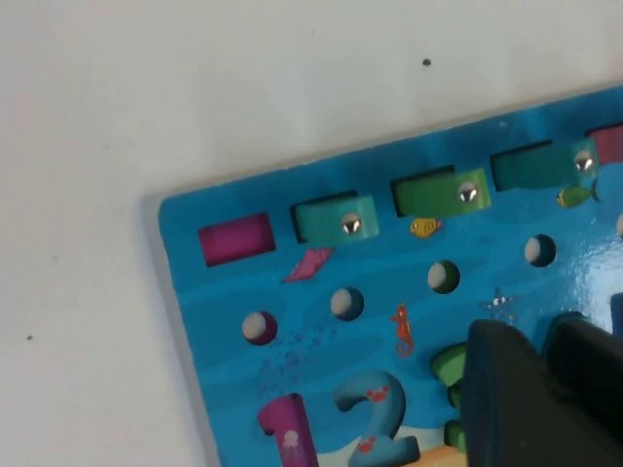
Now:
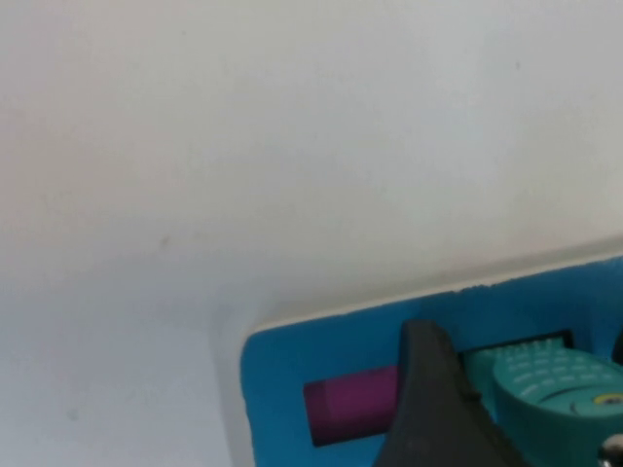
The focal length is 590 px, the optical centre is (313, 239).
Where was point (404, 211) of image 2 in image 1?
[262, 135]
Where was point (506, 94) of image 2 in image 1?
[319, 62]
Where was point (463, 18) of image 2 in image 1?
[289, 17]
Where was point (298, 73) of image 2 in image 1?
[190, 51]
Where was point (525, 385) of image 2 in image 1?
[318, 213]
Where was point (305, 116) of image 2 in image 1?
[196, 77]
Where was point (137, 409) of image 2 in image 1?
[99, 266]
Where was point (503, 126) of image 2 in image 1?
[319, 81]
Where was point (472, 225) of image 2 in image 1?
[305, 142]
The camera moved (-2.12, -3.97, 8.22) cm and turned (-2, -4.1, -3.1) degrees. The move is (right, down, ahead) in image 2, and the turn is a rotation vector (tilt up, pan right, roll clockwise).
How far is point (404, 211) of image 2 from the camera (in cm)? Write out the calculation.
Match in image 1: (262, 135)
Lens distortion: small
With the camera's turn undone = (262, 135) rotated by (2, 4.1, 3.1) degrees = (310, 113)
Disparity in y = 113 - 211 = -98 px
Pixels from centre = 113 - 239 = -126 px
Depth = (focal length * move down - pixels from centre * move ahead) / disparity = (590 * (-3.97) - (-126) * 8.22) / (-98) = (-2342.3 - (-1035.72)) / (-98) = -1306.58 / (-98) = 13.3 cm
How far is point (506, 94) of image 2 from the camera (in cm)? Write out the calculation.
Match in image 1: (319, 62)
Lens distortion: small
With the camera's turn undone = (319, 62) rotated by (2, 4.1, 3.1) degrees = (372, 40)
Disparity in x = 372 - 506 = -134 px
Pixels from centre = 372 - 313 = 59 px
Depth = (focal length * move right - pixels from centre * move ahead) / disparity = (590 * (-2.12) - 59 * 8.22) / (-134) = (-1250.8 - 484.98) / (-134) = -1735.78 / (-134) = 13.0 cm
